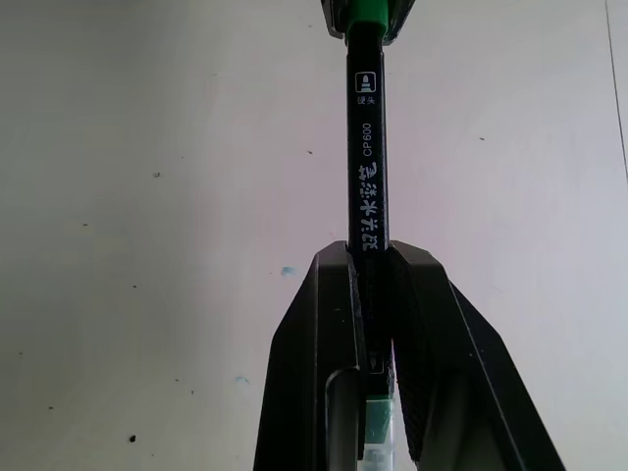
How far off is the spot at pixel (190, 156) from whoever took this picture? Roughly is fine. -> 5 inches.
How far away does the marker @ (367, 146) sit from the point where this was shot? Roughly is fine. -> 4 inches.
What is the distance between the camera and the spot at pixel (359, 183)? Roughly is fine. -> 4 inches.
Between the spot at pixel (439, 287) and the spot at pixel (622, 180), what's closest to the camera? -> The spot at pixel (439, 287).
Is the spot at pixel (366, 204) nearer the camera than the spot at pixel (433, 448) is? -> No.
